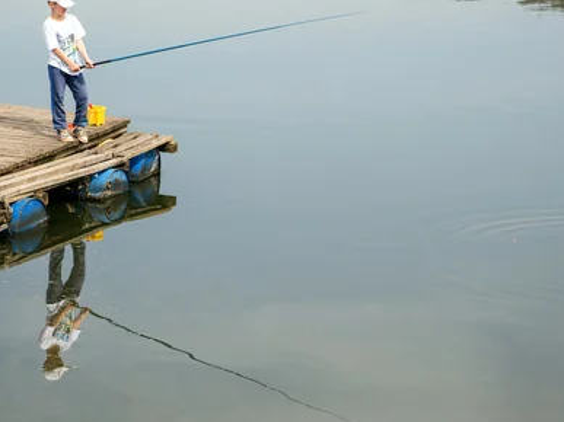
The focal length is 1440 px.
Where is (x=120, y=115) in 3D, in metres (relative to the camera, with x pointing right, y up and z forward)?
(-2.40, 1.42, 21.27)

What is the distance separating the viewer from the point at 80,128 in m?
18.1

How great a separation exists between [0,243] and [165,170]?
3402 mm

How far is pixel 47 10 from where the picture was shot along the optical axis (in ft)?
99.6

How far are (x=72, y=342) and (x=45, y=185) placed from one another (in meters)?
3.64

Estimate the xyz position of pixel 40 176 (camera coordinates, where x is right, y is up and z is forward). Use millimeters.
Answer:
(-2790, 395, 16556)

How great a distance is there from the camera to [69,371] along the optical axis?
12.6 m

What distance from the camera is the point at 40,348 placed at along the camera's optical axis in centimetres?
1316

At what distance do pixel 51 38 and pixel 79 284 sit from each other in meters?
3.68

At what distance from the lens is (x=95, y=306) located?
46.7 ft

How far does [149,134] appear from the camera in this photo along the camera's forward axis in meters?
18.7

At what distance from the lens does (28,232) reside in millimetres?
16473

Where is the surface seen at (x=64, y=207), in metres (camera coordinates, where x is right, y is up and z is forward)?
(-2.65, 0.04, 17.53)

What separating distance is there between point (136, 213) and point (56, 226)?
1.03 m

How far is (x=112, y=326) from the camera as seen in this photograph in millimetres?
13660

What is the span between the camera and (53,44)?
1720cm
